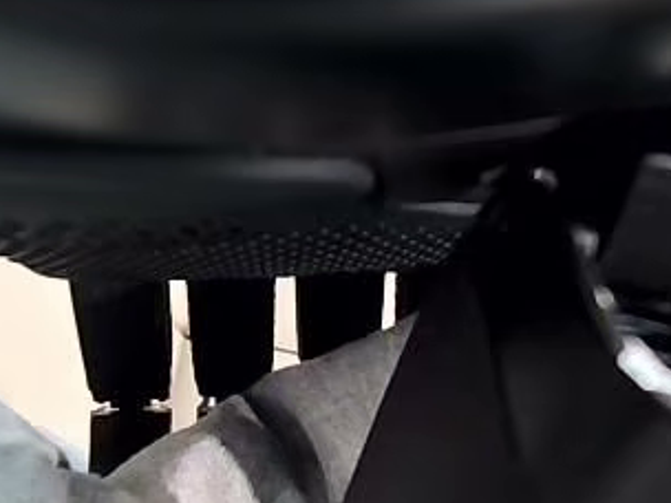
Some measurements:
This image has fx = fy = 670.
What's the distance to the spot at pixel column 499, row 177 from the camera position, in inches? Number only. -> 2.9
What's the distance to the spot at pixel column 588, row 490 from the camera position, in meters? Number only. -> 0.064
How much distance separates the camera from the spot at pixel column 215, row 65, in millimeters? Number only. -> 63
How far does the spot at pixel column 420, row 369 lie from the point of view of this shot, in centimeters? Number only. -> 7.9
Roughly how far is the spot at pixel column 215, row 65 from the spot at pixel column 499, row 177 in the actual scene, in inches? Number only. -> 1.3
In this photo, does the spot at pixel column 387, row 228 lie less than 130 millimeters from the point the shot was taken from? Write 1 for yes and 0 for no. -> 1
